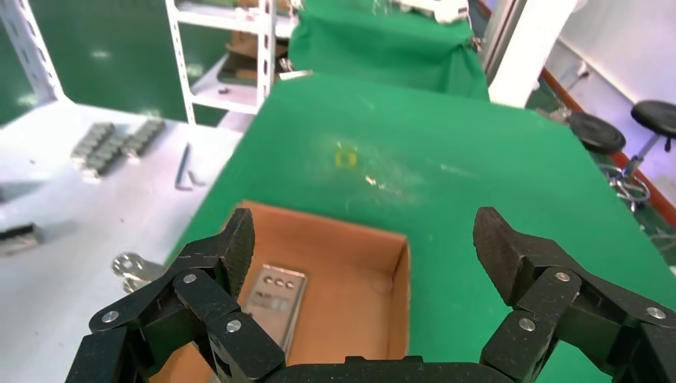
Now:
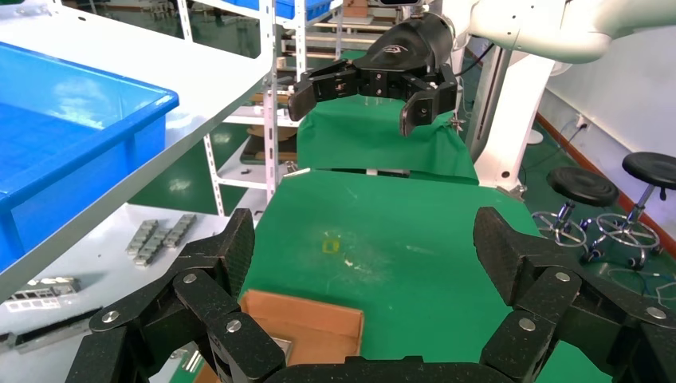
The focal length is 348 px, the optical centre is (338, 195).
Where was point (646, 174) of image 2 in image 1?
[657, 123]
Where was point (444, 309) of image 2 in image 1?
hidden
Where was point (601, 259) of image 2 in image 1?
hidden
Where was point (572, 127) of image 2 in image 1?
[572, 75]
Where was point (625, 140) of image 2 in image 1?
[627, 89]
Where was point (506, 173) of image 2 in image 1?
hidden
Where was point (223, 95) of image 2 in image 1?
out of view
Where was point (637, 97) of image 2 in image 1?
[650, 43]
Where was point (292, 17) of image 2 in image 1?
out of view
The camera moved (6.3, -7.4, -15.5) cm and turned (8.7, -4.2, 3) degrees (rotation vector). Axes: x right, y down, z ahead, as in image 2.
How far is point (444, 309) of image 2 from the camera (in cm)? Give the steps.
Match in image 1: hidden, so can't triangulate
Estimated depth: about 55.9 cm
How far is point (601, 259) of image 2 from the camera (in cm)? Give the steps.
Match in image 1: hidden, so can't triangulate
Estimated depth: about 186.5 cm
